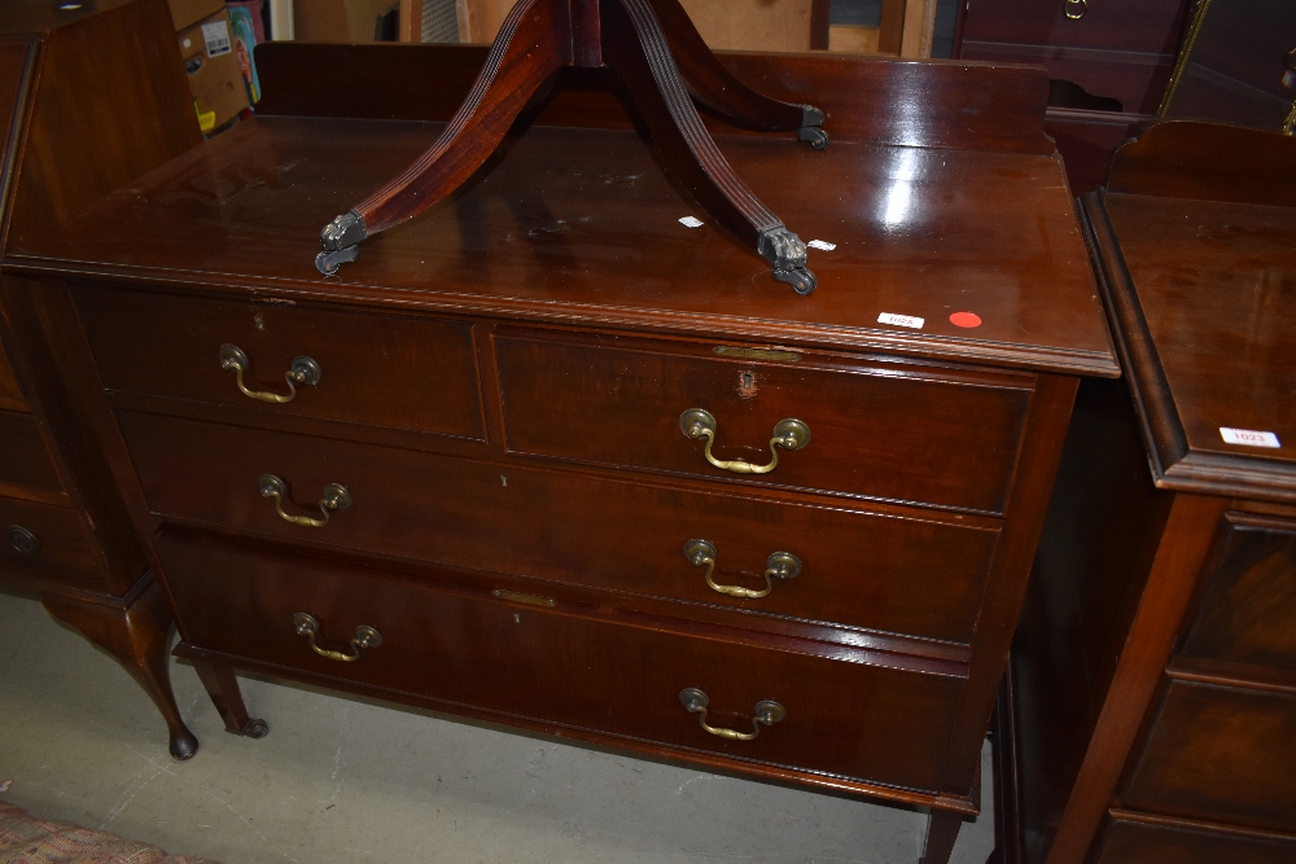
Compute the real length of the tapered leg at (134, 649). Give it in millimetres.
Around 288mm
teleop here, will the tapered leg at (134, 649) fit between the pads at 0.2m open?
Yes
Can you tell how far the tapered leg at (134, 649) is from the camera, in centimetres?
Around 184.6cm
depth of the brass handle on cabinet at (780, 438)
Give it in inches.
Around 54.2in
